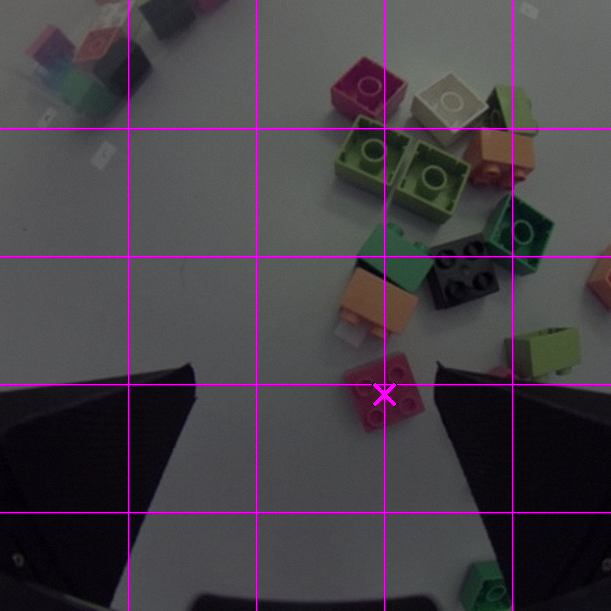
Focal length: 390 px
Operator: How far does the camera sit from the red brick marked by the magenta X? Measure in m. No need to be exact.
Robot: about 0.18 metres
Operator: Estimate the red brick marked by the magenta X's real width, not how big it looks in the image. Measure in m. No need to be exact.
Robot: about 0.03 metres
